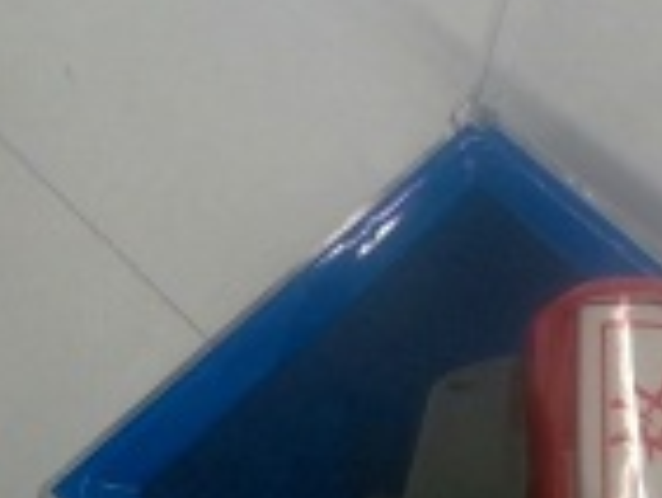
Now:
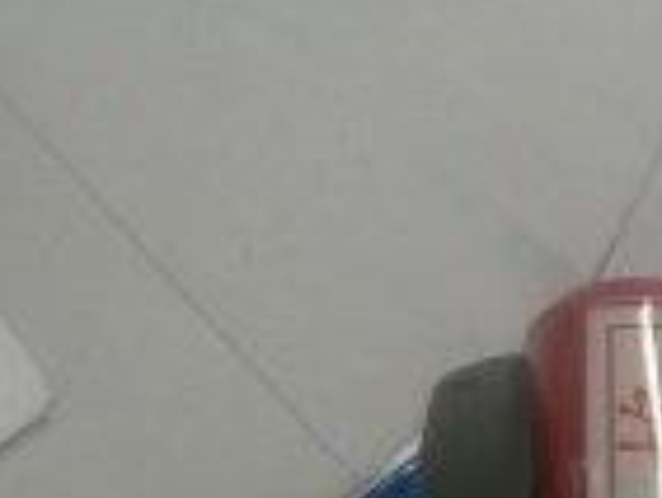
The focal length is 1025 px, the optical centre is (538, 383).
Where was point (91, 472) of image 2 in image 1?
out of view
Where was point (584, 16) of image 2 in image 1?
out of view
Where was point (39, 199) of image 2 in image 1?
out of view
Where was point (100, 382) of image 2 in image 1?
out of view
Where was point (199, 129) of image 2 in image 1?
out of view
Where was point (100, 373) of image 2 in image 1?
out of view
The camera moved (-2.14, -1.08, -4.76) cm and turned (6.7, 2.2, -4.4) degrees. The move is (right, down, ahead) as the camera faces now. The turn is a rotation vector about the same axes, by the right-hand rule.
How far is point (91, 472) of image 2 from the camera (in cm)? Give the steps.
In image 1: out of view, so can't triangulate
Depth: about 20.6 cm
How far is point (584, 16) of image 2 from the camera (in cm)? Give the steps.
In image 1: out of view, so can't triangulate
Depth: about 26.9 cm
